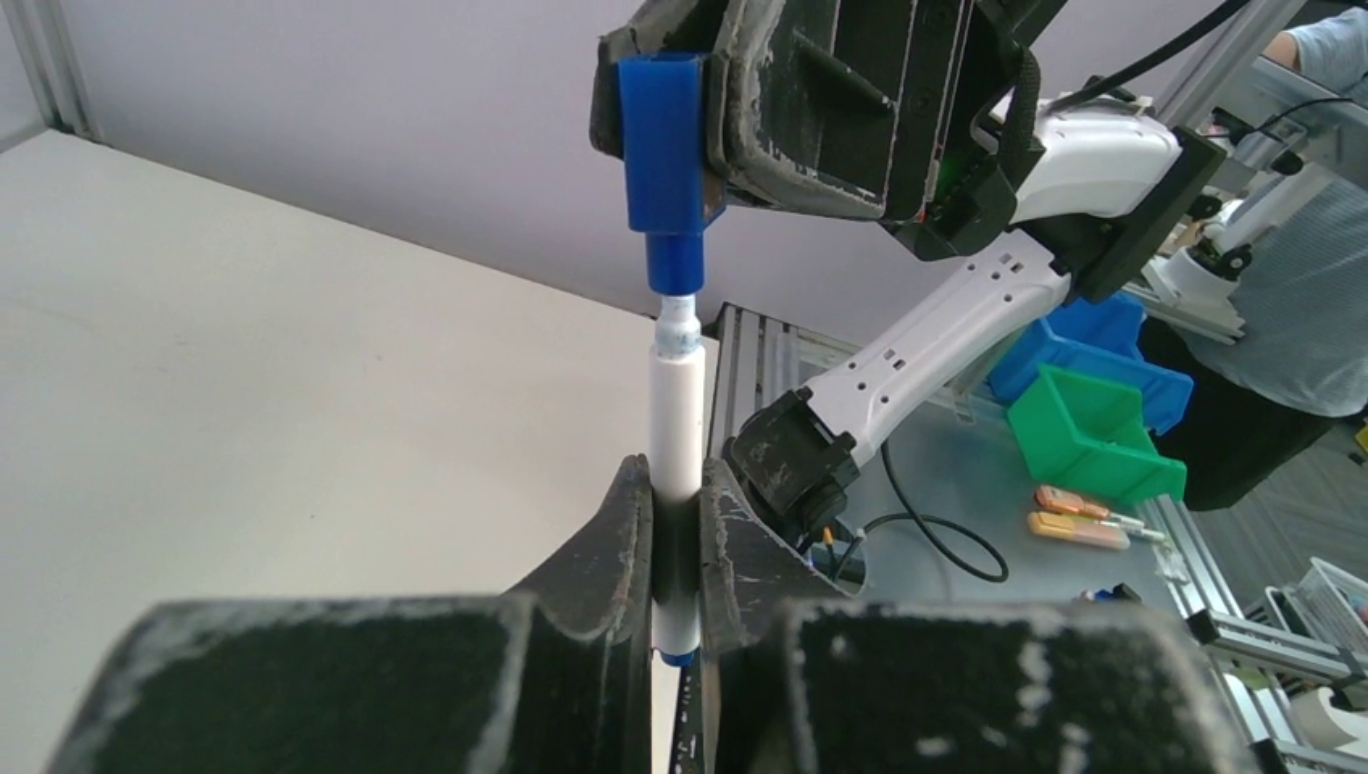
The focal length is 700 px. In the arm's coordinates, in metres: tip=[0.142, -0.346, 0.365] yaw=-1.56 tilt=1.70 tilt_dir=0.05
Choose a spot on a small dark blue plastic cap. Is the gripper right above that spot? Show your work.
Small dark blue plastic cap: at (662, 136)
Where the gripper would land: below the image
Gap right in the image ≈ -0.023 m
Gap up in the image ≈ -0.007 m, ignoring height (the point only appears above the landing spot because of the viewpoint)
Image right, in the arm's axes = (cos(yaw), sin(yaw)) = (cos(-1.56), sin(-1.56)) = (0.011, -1.000)
Image up, in the arm's axes = (-sin(yaw), cos(yaw)) = (1.000, 0.011)
Move = gap right × image right + gap up × image up = -0.023 × (0.011, -1.000) + (-0.007) × (1.000, 0.011) = (-0.007, 0.023) m
New position = tip + move = (0.142, -0.346) + (-0.007, 0.023) = (0.135, -0.323) m
Distance to move = √((-0.007)² + 0.023²) = 0.024 m
Lined up (within 0.02 m)? 0.024 ≥ 0.02, so no
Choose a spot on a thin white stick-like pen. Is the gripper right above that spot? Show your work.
Thin white stick-like pen: at (675, 411)
Where the gripper would land: below the image
Gap right in the image ≈ -0.010 m
Gap up in the image ≈ -0.018 m, ignoring height (the point only appears above the landing spot because of the viewpoint)
Image right, in the arm's axes = (cos(yaw), sin(yaw)) = (cos(-1.56), sin(-1.56)) = (0.011, -1.000)
Image up, in the arm's axes = (-sin(yaw), cos(yaw)) = (1.000, 0.011)
Move = gap right × image right + gap up × image up = -0.010 × (0.011, -1.000) + (-0.018) × (1.000, 0.011) = (-0.018, 0.010) m
New position = tip + move = (0.142, -0.346) + (-0.018, 0.010) = (0.124, -0.336) m
Distance to move = √((-0.018)² + 0.010²) = 0.021 m
Lined up (within 0.02 m)? 0.021 ≥ 0.02, so no
